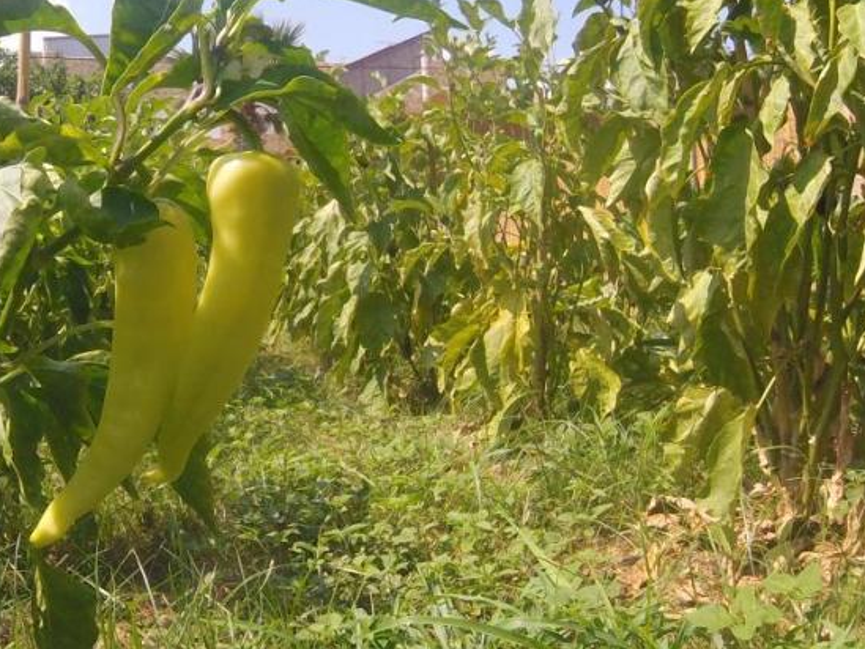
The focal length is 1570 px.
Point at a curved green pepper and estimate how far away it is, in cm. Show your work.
Position in the image: (133, 366)
Endpoints: (55, 544), (185, 216)
Apparent size = sqrt((185 - 55)**2 + (544 - 216)**2) = 353 px
Actual size ~ 13.2 cm
Distance = focal length * actual size / apparent size = 1570 * 13.2 / 353 = 58.7 cm
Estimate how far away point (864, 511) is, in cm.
133.1
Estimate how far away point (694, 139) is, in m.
1.328
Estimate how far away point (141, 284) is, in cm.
58.8
